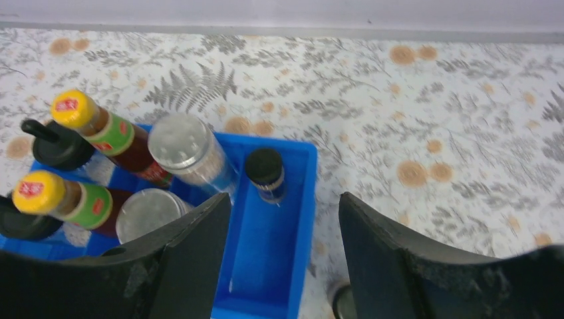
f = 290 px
### Compute the depth of the yellow-capped bottle at 116,136 in camera coordinates.
A. 281 millimeters
B. 864 millimeters
C. 493 millimeters
D. 1515 millimeters
A

### How far ahead, along the approach direction, is the black cap at 63,151 from the gripper fingers?
A. 134 millimeters
B. 220 millimeters
A

### Give me the side offset to the yellow-capped bottle at 116,136, measured from the fingertips.
A. left by 165 millimeters
B. right by 165 millimeters
A

### tcp to the tiny dark black-capped bottle at 263,163 along the approach axis, how far
A. 158 millimeters
B. 57 millimeters
C. 80 millimeters
D. 112 millimeters
D

### Does the ray from the fingers go within 50 millimeters of the tiny dark black-capped bottle at 263,163?
A. No
B. Yes
A

### The silver-lidded jar at 185,147 — how far ahead of the fingertips along the approach axis?
A. 99 millimeters
B. 60 millimeters
A

### gripper to the silver-lidded jar at 185,147: go left or go right?
A. right
B. left
B

### The black cap at 63,151 is on the left or the right of the end effector?
A. left
B. right
A

